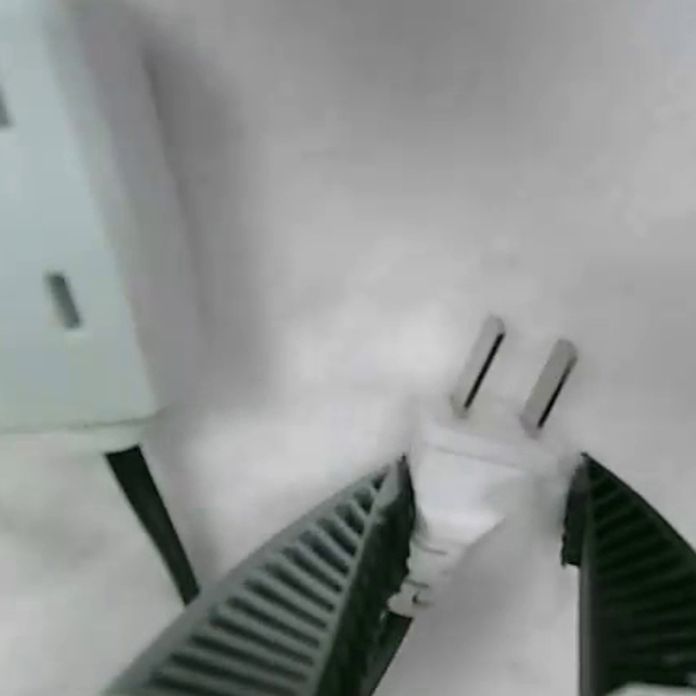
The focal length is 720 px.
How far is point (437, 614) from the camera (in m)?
0.14
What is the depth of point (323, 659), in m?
0.08
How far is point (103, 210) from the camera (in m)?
0.08
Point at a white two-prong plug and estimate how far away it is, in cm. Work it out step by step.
Position in the image: (480, 450)
Edges: (417, 433), (521, 504)
Size in the image = √((521 - 417)² + (504 - 433)²) = 126 px
True size ≈ 2.1 cm
Distance = focal length × true size / size in the image = 720 × 2.1 / 126 = 12.0 cm
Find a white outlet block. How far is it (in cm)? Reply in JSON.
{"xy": [70, 308], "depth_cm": 8.7}
